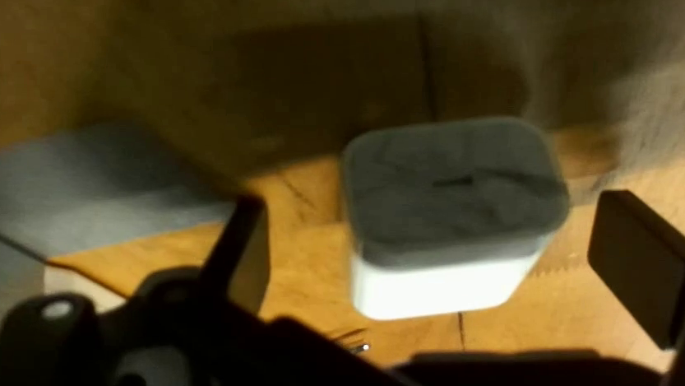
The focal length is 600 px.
Operator: Depth of the point at (636,99) from the viewer?
[A] 12 cm
[B] 49 cm
[C] 24 cm
Robot: A
Operator: Estimate how far from the lens the point at (521,20) is.
[A] 2 cm
[B] 21 cm
[C] 4 cm
[D] 10 cm
Robot: D
Operator: What's the z-distance of the point at (38,76) from the camera?
[A] 6 cm
[B] 10 cm
[C] 15 cm
Robot: B
Operator: For this image, determine the depth of the point at (367,3).
[A] 9 cm
[B] 5 cm
[C] 28 cm
[D] 16 cm
Robot: A
Operator: From where this photo was taken, how far away is the point at (555,187)?
[A] 6 cm
[B] 24 cm
[C] 48 cm
[D] 12 cm
Robot: D
Operator: Estimate the camera's range to the point at (86,195).
[A] 13 cm
[B] 49 cm
[C] 25 cm
[D] 7 cm
Robot: A
Operator: What's the depth to the point at (453,20)?
[A] 10 cm
[B] 6 cm
Robot: A
Operator: Between the point at (367,3) and the point at (86,195), how far is it?
[A] 8 cm
[B] 17 cm
Robot: A
